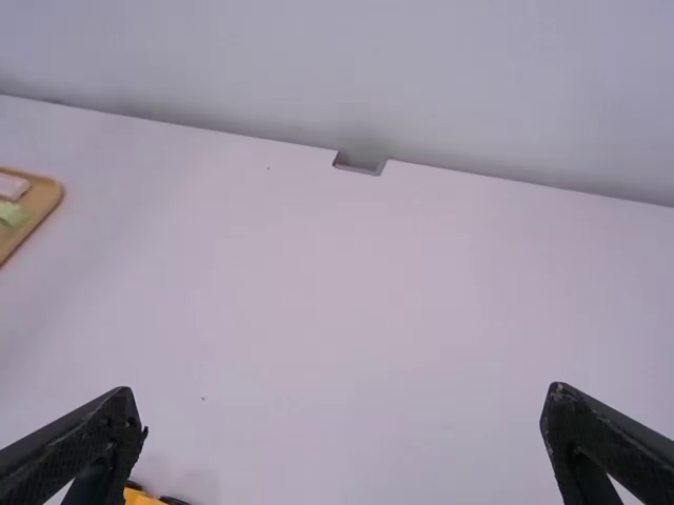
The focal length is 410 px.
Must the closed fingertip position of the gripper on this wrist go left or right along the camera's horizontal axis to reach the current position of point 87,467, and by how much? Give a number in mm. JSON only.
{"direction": "left", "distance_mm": 50}

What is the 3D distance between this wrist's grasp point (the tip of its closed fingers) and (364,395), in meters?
0.276

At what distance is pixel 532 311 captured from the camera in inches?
15.03

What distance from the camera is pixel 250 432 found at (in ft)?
1.147

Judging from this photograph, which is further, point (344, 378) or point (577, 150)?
point (577, 150)

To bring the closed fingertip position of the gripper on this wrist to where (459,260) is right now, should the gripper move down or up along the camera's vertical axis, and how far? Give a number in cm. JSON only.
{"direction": "up", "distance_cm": 3.2}

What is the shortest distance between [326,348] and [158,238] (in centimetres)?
25.0

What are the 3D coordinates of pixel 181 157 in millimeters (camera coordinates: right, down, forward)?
(-215, -138, 566)

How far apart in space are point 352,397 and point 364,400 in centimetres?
1.1

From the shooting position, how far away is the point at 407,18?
402 millimetres

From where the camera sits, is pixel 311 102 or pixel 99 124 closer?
pixel 311 102

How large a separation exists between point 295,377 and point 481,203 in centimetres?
27.5

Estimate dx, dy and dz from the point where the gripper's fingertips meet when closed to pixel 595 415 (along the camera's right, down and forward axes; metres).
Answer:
(0.047, -0.006, -0.019)

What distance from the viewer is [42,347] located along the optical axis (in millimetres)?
421

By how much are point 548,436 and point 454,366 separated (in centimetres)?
28.0

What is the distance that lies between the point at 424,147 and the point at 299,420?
35.0 cm

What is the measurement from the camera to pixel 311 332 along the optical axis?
0.396 m

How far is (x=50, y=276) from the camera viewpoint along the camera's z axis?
473 millimetres

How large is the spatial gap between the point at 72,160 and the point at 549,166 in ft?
2.099

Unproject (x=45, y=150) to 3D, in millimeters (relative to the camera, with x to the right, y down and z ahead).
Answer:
(-438, -160, 612)

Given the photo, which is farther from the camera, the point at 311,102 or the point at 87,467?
the point at 311,102

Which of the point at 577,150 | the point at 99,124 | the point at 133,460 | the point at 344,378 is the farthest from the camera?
the point at 99,124

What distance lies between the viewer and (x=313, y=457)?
33.3 centimetres

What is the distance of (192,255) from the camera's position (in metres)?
0.466

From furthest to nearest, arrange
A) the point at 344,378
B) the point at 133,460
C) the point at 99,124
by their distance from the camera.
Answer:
the point at 99,124
the point at 344,378
the point at 133,460

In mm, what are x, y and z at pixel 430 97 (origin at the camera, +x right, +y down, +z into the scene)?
(103, -179, 459)

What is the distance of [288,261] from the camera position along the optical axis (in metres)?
0.446
